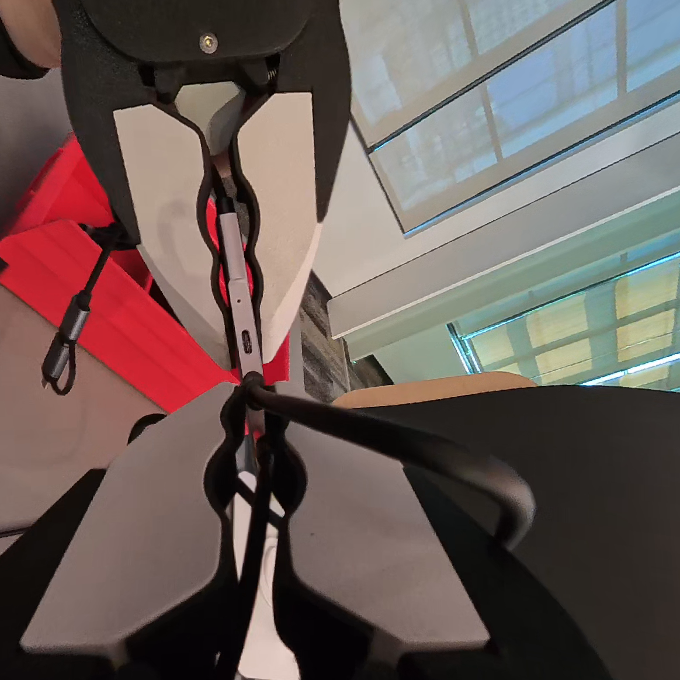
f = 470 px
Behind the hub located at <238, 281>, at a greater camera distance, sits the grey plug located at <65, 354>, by 3 in.
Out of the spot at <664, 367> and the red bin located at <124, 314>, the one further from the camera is the spot at <664, 367>.
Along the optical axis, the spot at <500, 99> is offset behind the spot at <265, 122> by 121 in.
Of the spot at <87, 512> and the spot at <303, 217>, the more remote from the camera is the spot at <303, 217>.
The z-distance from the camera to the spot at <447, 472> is 3 in.
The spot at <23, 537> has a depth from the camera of 3 in.
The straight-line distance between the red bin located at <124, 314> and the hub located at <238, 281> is 10 in.
